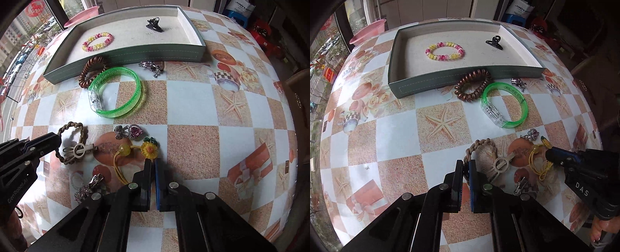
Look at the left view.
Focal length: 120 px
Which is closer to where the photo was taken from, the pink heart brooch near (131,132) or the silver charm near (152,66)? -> Between the pink heart brooch near (131,132) and the silver charm near (152,66), the one closer to the camera is the pink heart brooch.
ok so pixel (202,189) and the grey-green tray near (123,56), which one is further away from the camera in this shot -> Seen from the camera, of pixel (202,189) and the grey-green tray near (123,56) the further one is the grey-green tray near (123,56).
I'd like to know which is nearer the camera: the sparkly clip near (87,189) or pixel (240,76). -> Between the sparkly clip near (87,189) and pixel (240,76), the lens is nearest to the sparkly clip near (87,189).
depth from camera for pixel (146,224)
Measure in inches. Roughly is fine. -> Along the camera's viewing axis, pixel (146,224) is 4 in out.
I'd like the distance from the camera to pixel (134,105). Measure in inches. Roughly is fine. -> Pixel (134,105) lies at roughly 6 in from the camera.
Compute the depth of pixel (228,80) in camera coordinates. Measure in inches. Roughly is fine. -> Looking through the camera, pixel (228,80) is about 6 in away.
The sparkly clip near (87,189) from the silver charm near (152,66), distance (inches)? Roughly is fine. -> The sparkly clip near (87,189) and the silver charm near (152,66) are 7 in apart.
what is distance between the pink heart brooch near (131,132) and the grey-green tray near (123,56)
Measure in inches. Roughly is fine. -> The 3D distance between the pink heart brooch near (131,132) and the grey-green tray near (123,56) comes to 4 in.
